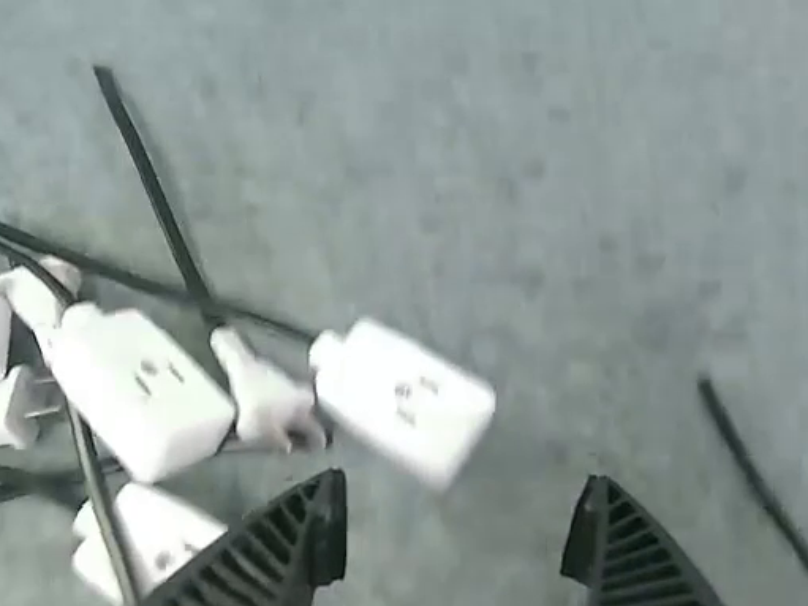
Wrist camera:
[request] If the image is turned a quarter turn clockwise, does the white plug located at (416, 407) end up lower or higher than the white socket block located at (163, 418)?
A. lower
B. higher
[reply] A
[request] To drag a cursor across this photo from the white plug to the white socket block located at (163, 418), which way would you move the mouse, right or left?
A. right
B. left
[reply] B
